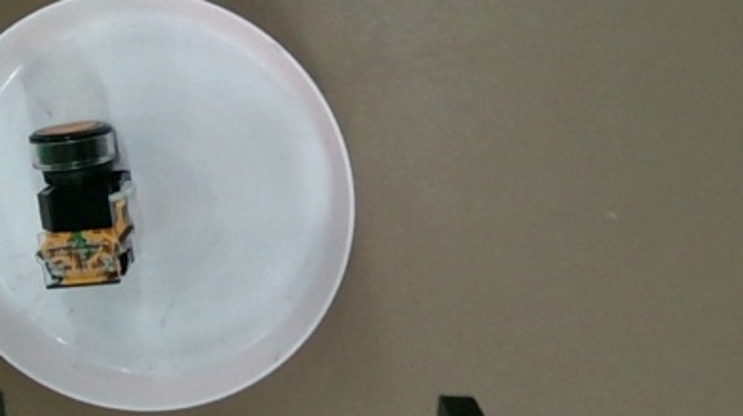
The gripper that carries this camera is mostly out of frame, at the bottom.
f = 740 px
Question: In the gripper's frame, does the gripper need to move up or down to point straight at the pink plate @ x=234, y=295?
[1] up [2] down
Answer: 2

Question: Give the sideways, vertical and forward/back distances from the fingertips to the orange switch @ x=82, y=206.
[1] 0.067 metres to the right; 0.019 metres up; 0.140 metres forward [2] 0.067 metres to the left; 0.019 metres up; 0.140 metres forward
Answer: 2

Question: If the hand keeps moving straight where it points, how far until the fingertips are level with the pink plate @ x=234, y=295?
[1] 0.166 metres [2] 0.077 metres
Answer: 1

